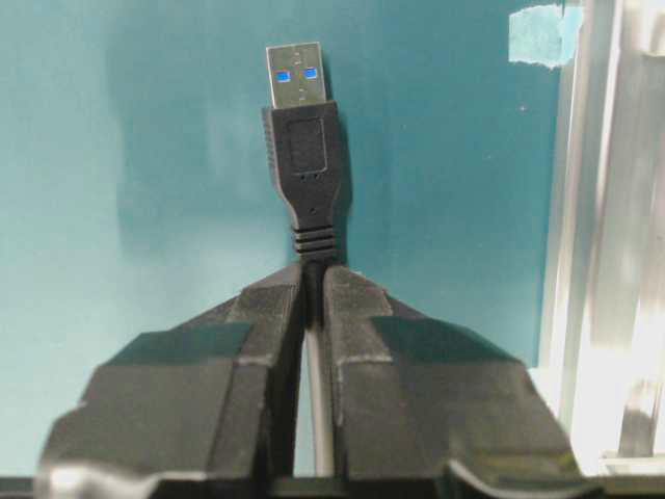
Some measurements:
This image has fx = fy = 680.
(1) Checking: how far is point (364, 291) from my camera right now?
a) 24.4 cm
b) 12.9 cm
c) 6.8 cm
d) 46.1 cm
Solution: b
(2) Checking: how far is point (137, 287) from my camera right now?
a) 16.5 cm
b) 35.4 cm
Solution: a
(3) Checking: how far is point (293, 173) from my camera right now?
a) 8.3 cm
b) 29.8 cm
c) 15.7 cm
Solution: c
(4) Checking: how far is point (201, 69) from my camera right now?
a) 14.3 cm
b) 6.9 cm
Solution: a
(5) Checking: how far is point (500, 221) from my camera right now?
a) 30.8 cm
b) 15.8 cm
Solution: b
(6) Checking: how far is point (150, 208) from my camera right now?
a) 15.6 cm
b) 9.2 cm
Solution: a
